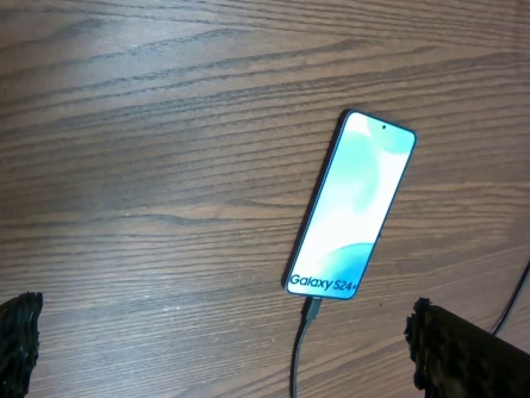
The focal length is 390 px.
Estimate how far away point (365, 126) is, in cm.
30.1
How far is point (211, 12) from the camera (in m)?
0.246
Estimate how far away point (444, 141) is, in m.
0.346
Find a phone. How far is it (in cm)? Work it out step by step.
Location: (372, 143)
Edge pixels: (317, 296), (381, 120)
Apparent size = √((381 − 317)² + (296 − 120)²) = 187 px
Real size ≈ 15.5 cm
Depth = focal length × real size / apparent size = 390 × 15.5 / 187 = 32.3 cm
